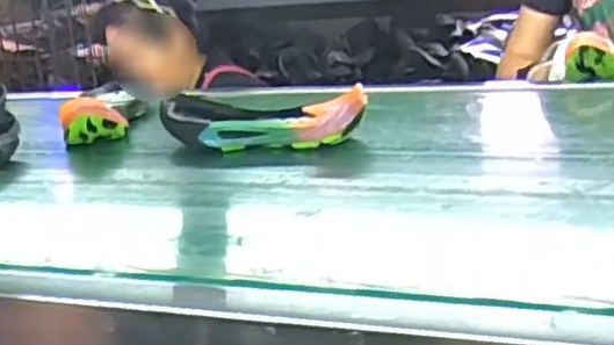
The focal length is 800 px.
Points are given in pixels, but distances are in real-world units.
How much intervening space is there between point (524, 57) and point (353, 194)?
3.724ft

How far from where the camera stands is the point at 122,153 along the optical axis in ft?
3.32

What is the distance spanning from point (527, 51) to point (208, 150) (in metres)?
1.03

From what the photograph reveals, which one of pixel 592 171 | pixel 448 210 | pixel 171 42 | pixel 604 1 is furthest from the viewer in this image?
pixel 171 42

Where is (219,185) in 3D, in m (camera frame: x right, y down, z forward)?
(-0.085, 0.012, 0.777)

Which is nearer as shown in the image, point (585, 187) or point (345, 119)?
point (585, 187)

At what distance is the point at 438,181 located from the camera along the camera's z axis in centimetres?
74.1

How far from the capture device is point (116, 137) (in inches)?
38.85

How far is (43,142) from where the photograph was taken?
101.5 centimetres

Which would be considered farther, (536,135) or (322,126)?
(536,135)

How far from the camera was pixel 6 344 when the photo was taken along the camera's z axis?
3.306 ft

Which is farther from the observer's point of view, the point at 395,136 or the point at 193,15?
the point at 193,15

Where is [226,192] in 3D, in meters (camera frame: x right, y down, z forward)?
(-0.077, 0.019, 0.763)

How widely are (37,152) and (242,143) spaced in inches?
11.05

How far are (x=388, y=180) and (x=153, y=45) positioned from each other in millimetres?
1141

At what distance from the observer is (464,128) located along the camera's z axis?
36.26 inches

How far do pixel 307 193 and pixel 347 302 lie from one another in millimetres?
248

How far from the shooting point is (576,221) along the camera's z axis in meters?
0.64

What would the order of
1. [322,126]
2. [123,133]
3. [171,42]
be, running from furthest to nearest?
[171,42] > [123,133] > [322,126]

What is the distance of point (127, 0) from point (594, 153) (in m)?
1.24

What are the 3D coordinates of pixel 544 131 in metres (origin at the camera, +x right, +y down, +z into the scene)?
(0.470, -0.080, 1.626)

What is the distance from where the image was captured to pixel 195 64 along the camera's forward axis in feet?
5.97

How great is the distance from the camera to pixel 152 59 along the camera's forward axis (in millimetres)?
1773
